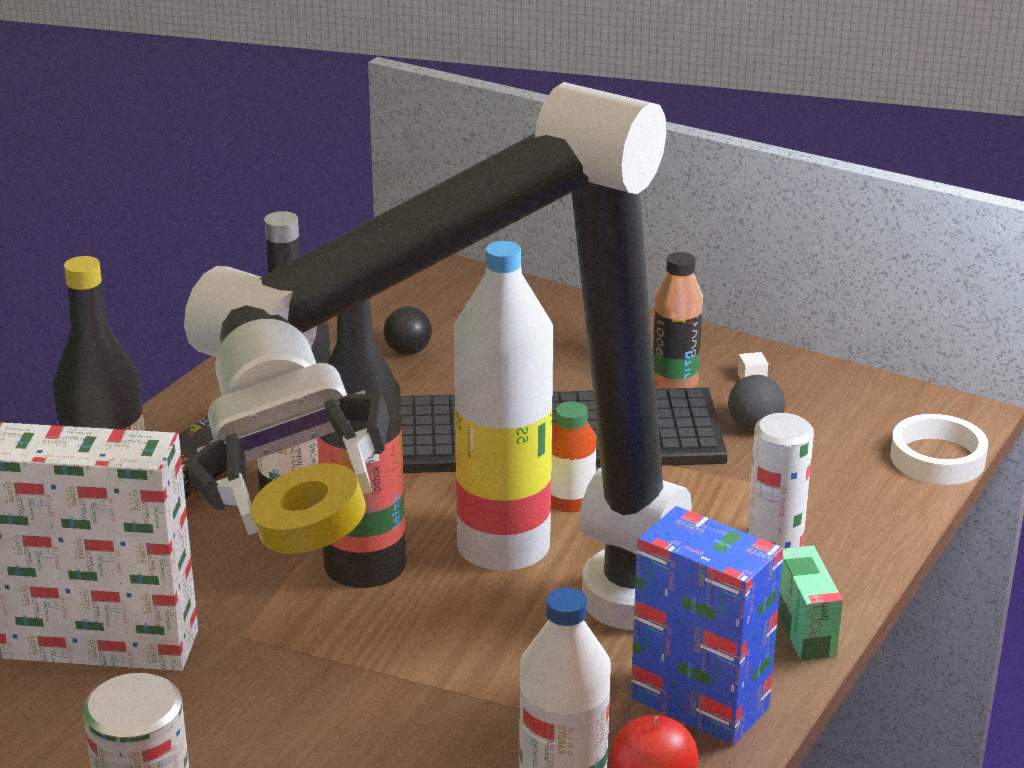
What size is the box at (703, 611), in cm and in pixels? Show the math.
Actual span ≈ 17.6 cm
Edge pixels: (694, 726), (712, 520)
Span in pixels = sqrt((712 - 694)^2 + (726 - 520)^2) = 207 px
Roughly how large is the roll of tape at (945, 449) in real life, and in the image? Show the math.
Actual span ≈ 9.2 cm
Edge pixels: (892, 443), (986, 455)
Span in pixels = sqrt((986 - 892)^2 + (455 - 443)^2) = 95 px
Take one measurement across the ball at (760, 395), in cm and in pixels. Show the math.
Actual span ≈ 5.6 cm
Edge pixels: (731, 414), (778, 385)
Span in pixels = sqrt((778 - 731)^2 + (414 - 385)^2) = 55 px
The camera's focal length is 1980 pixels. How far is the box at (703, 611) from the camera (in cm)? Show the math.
Distance = focal length * actual span / span in pixels = 1980 * 17.6 / 207 = 168.3 cm
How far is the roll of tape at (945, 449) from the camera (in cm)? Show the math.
Distance = focal length * actual span / span in pixels = 1980 * 9.2 / 95 = 191.7 cm
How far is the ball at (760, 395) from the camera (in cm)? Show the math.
Distance = focal length * actual span / span in pixels = 1980 * 5.6 / 55 = 201.6 cm
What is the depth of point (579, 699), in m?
1.476
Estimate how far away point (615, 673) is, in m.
1.708
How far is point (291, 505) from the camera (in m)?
1.276
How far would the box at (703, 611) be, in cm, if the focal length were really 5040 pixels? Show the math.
Distance = focal length * actual span / span in pixels = 5040 * 17.6 / 207 = 428.5 cm
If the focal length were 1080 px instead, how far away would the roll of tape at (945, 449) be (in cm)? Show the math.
Distance = focal length * actual span / span in pixels = 1080 * 9.2 / 95 = 104.6 cm
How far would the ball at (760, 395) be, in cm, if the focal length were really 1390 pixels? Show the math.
Distance = focal length * actual span / span in pixels = 1390 * 5.6 / 55 = 141.5 cm
